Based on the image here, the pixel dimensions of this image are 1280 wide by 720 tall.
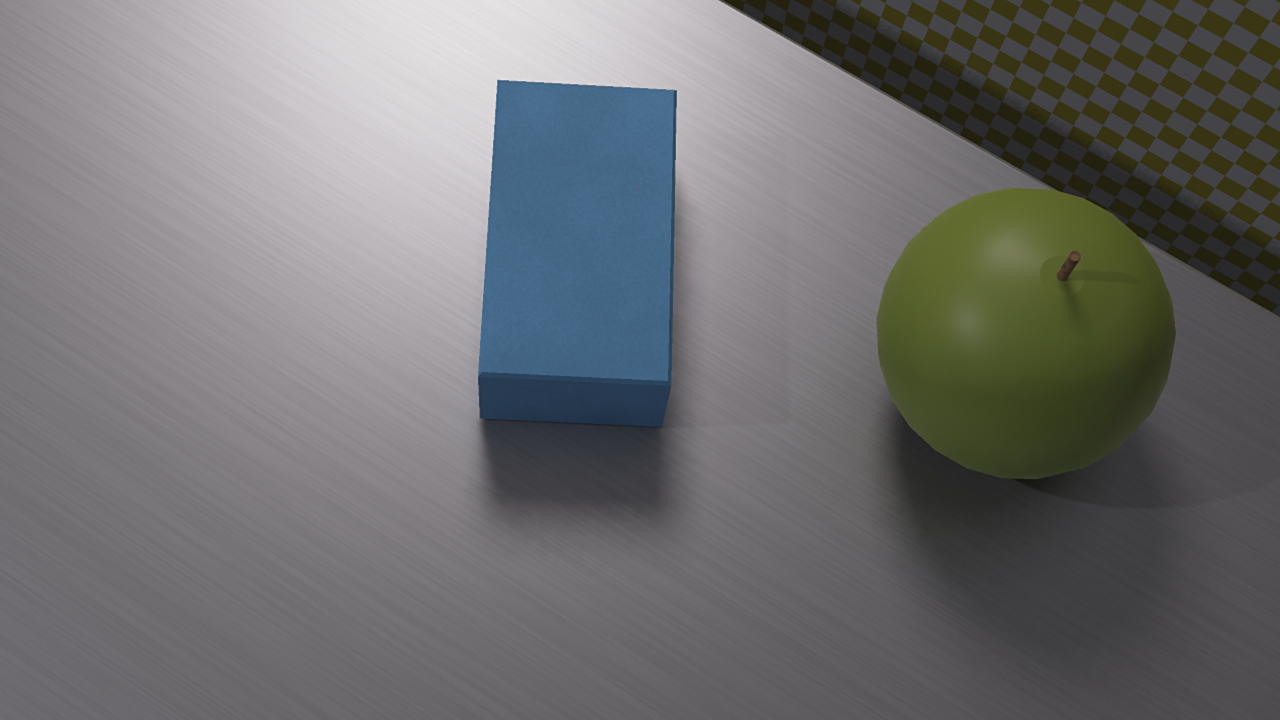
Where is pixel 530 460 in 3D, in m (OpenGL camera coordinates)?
(-0.027, -0.025, -0.433)

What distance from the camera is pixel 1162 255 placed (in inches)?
18.40

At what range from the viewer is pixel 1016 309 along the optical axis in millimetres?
389

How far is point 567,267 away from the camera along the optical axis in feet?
1.383

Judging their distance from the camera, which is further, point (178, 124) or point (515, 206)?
point (178, 124)

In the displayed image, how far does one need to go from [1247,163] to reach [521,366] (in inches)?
21.53

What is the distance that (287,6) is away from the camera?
0.478 metres

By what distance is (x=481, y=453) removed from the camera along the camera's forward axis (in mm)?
433

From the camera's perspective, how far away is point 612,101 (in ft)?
1.444

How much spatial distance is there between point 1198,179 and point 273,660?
0.611 metres

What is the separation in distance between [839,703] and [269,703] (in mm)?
133

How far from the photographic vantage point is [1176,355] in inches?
17.97

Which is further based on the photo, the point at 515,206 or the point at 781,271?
the point at 781,271

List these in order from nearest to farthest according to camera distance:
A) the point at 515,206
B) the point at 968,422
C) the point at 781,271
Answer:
1. the point at 968,422
2. the point at 515,206
3. the point at 781,271

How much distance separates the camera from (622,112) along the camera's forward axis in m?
0.439

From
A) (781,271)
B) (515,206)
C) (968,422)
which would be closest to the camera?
(968,422)

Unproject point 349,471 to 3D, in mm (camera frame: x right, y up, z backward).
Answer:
(-71, -27, -429)

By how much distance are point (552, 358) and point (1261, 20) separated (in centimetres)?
47.9

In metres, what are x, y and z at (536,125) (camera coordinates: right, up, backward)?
(-0.026, 0.058, -0.436)

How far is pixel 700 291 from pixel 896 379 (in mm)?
66

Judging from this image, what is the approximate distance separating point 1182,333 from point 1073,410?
8.4 centimetres

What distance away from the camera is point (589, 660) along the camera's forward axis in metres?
0.415

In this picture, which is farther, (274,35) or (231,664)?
(274,35)
